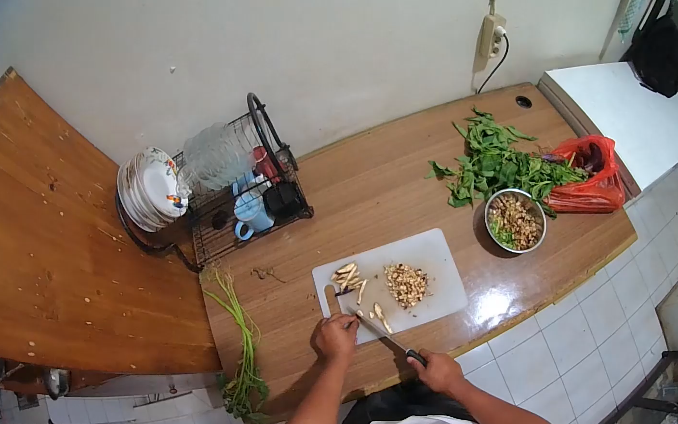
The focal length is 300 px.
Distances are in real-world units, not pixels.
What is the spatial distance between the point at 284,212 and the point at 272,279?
19.5cm

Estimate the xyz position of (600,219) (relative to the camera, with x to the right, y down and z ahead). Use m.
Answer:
(0.807, -0.001, 0.653)

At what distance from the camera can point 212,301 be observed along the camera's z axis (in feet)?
2.68

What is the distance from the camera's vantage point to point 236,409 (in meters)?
0.68

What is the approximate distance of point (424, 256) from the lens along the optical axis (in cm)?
74.4

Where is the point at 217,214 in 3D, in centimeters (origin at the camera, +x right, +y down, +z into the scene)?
(-40.9, 0.2, 93.7)

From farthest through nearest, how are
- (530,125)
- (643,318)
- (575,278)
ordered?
(643,318)
(530,125)
(575,278)

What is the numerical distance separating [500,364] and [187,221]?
150.1cm

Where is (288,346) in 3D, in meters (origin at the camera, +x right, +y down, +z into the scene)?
(-0.143, 0.353, 0.727)

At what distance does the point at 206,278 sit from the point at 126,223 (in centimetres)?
33.5

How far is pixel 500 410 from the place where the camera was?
38.0 cm

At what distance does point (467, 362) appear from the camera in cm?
120.4

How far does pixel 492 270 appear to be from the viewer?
70.0 centimetres

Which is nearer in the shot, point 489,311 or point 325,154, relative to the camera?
point 489,311

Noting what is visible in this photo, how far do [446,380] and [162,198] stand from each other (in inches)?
30.47

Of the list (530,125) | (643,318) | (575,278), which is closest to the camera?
(575,278)

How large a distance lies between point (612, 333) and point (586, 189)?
44.84 inches

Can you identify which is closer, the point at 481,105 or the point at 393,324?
the point at 393,324

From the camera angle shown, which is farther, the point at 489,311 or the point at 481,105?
the point at 481,105

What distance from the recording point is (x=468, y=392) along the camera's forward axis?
1.479 feet

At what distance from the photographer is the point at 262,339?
75.0 cm

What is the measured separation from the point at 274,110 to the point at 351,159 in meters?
0.28

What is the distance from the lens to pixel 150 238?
0.66 meters
